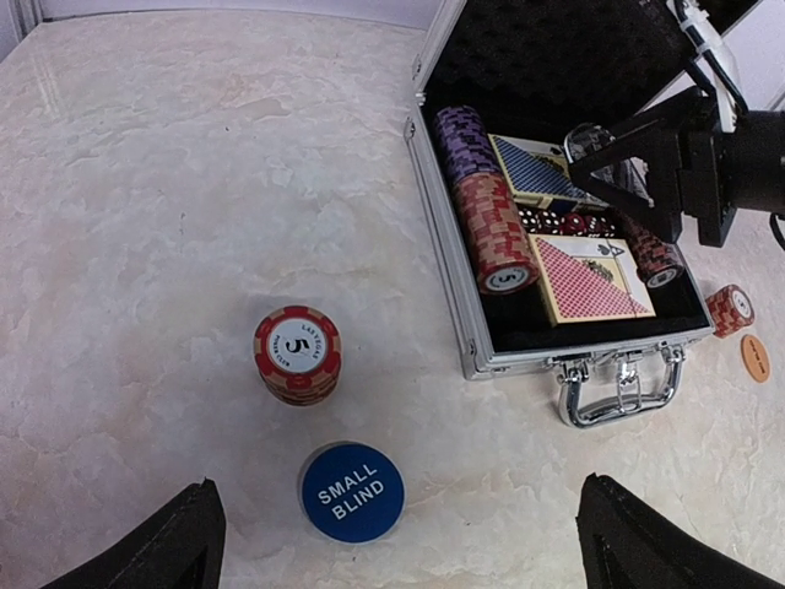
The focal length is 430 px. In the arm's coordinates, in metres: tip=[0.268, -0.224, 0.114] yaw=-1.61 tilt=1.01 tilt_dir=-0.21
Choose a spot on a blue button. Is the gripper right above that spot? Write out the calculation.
Blue button: pixel (352, 485)
Spot straight below the gripper: (339, 518)
Error right in the picture ≈ 0.006 m
Error up in the picture ≈ 0.017 m
Picture right, in the arm's axes = (cos(yaw), sin(yaw)) = (cos(-1.61), sin(-1.61)) = (-0.039, -0.999)
Picture up, in the arm's axes = (-sin(yaw), cos(yaw)) = (0.999, -0.039)
Move = error right × picture right + error up × picture up = 0.006 × (-0.039, -0.999) + 0.017 × (0.999, -0.039) = (0.017, -0.007) m
Target = tip + move = (0.268, -0.224) + (0.017, -0.007) = (0.285, -0.231) m
Length of the move = √(0.017² + (-0.007)²) = 0.018 m
Lined up (within 0.02 m)? 0.018 < 0.02, so yes
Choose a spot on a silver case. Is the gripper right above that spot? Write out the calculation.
Silver case: pixel (481, 362)
Spot straight below the gripper: (339, 518)
Error right in the picture ≈ 0.068 m
Error up in the picture ≈ 0.077 m
Picture right, in the arm's axes = (cos(yaw), sin(yaw)) = (cos(-1.61), sin(-1.61)) = (-0.039, -0.999)
Picture up, in the arm's axes = (-sin(yaw), cos(yaw)) = (0.999, -0.039)
Move = error right × picture right + error up × picture up = 0.068 × (-0.039, -0.999) + 0.077 × (0.999, -0.039) = (0.074, -0.071) m
Target = tip + move = (0.268, -0.224) + (0.074, -0.071) = (0.342, -0.295) m
Length of the move = √(0.074² + (-0.071)²) = 0.103 m
Lined up (within 0.02 m)? 0.103 ≥ 0.02, so no
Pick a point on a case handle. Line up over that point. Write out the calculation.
Case handle: pixel (631, 401)
Spot straight below the gripper: (339, 518)
Error right in the picture ≈ 0.176 m
Error up in the picture ≈ 0.057 m
Picture right, in the arm's axes = (cos(yaw), sin(yaw)) = (cos(-1.61), sin(-1.61)) = (-0.039, -0.999)
Picture up, in the arm's axes = (-sin(yaw), cos(yaw)) = (0.999, -0.039)
Move = error right × picture right + error up × picture up = 0.176 × (-0.039, -0.999) + 0.057 × (0.999, -0.039) = (0.050, -0.178) m
Target = tip + move = (0.268, -0.224) + (0.050, -0.178) = (0.318, -0.402) m
Length of the move = √(0.050² + (-0.178)²) = 0.185 m
Lined up before moving (within 0.02 m)? 0.185 ≥ 0.02, so no
